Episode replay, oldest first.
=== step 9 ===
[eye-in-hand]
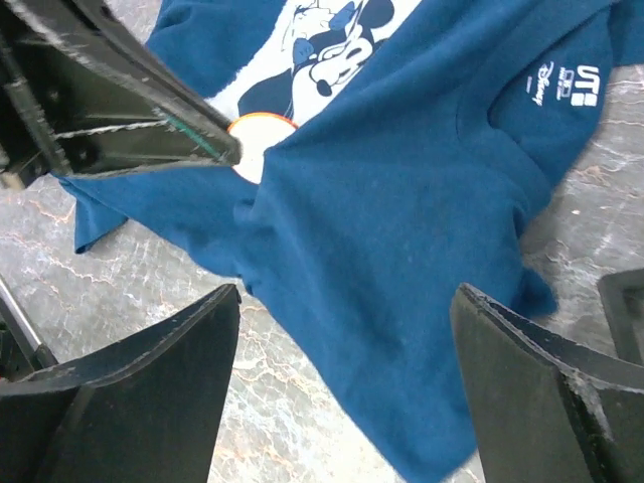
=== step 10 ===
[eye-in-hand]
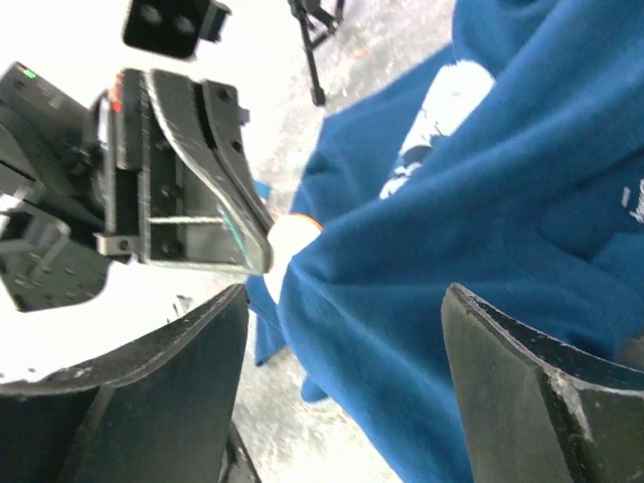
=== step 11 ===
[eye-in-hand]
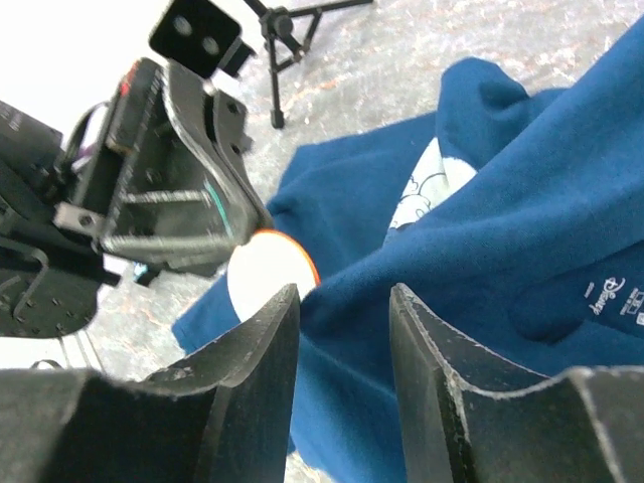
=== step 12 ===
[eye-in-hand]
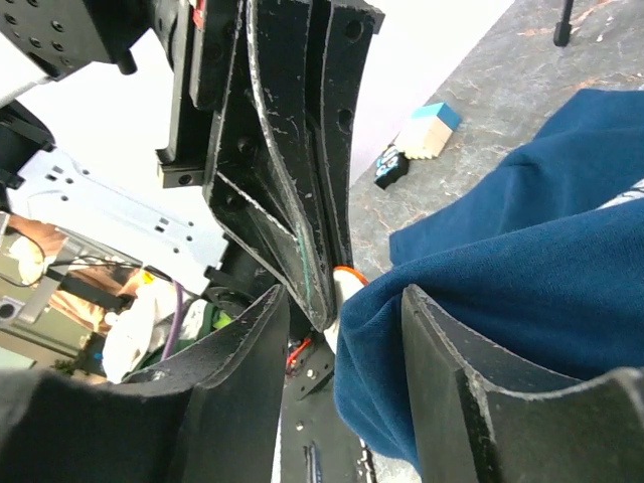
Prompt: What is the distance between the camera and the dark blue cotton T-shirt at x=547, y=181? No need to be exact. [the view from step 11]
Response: 19 centimeters.

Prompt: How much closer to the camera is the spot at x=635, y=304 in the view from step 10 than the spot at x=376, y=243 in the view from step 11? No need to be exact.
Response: 15 centimeters.

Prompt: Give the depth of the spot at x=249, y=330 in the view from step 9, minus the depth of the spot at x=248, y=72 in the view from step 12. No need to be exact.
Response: 14 centimeters.

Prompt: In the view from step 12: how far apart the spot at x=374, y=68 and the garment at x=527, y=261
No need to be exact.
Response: 60 centimeters.

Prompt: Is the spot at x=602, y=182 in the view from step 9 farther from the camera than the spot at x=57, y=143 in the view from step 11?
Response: No.

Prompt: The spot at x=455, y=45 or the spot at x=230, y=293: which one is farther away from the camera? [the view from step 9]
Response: The spot at x=455, y=45.

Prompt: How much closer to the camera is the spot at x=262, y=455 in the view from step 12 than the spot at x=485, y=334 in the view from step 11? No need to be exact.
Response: 10 centimeters.

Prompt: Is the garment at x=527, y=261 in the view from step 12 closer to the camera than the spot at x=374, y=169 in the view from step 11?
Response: Yes.

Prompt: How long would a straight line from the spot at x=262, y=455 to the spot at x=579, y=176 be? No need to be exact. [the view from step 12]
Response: 28 centimeters.

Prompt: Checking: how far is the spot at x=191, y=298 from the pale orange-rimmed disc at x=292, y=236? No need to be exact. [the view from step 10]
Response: 58 centimeters.

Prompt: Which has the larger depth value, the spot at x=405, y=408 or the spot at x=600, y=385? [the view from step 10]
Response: The spot at x=405, y=408.

